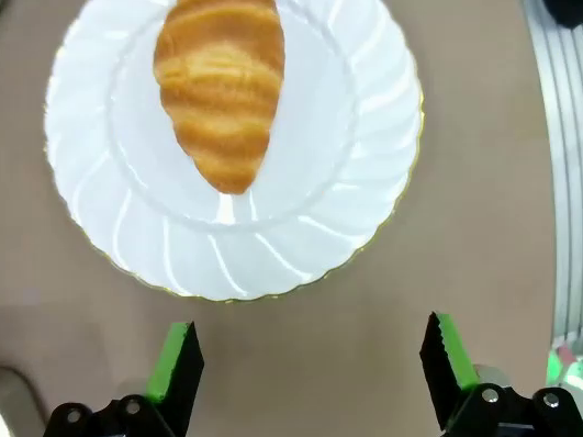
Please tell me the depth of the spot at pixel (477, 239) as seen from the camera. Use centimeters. 25.2
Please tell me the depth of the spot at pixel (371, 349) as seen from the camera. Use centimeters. 24.7
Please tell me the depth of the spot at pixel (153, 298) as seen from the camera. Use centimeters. 22.8
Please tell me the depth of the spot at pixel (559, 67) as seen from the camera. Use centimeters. 40.3
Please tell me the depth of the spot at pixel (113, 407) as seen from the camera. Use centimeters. 9.4
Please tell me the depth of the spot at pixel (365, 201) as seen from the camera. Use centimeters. 22.7
